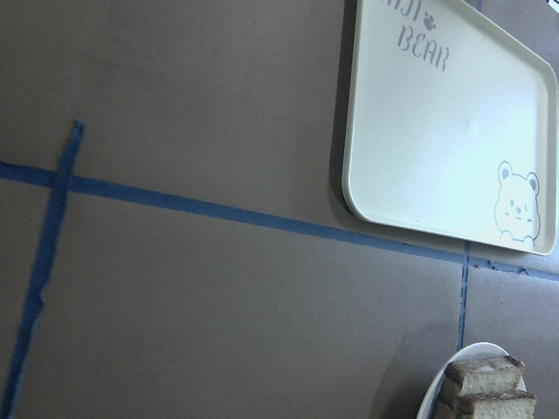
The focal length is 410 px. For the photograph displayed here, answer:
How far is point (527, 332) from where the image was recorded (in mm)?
504

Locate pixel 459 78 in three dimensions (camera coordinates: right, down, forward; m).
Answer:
(0.201, -0.147, 0.450)

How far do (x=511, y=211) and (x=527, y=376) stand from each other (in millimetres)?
206

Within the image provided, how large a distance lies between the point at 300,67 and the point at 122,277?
21.1cm

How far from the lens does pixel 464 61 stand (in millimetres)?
456

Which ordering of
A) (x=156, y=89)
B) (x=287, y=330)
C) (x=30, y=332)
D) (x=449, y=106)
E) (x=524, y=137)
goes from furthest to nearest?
(x=524, y=137)
(x=449, y=106)
(x=287, y=330)
(x=156, y=89)
(x=30, y=332)

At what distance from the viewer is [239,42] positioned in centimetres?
30.1

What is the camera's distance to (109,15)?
25.1 centimetres

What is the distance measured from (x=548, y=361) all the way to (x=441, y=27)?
0.45 meters

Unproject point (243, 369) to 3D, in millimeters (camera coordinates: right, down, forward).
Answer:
(-26, 114, 290)

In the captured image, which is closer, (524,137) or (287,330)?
(287,330)

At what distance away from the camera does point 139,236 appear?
25.5 cm

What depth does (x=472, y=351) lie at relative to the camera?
383 millimetres

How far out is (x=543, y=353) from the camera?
52.4 centimetres

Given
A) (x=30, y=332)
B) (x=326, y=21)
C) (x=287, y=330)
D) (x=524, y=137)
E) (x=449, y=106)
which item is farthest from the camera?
(x=524, y=137)

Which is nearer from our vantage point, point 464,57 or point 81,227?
point 81,227

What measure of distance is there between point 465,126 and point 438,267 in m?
0.16

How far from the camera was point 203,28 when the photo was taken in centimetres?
28.6

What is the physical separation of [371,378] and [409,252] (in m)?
0.12

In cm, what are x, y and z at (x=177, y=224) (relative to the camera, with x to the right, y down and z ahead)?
(-6.7, 0.9, 26.9)

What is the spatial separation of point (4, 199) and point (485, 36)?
0.52 meters

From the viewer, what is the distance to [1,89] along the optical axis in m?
0.22

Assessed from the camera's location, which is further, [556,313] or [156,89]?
[556,313]
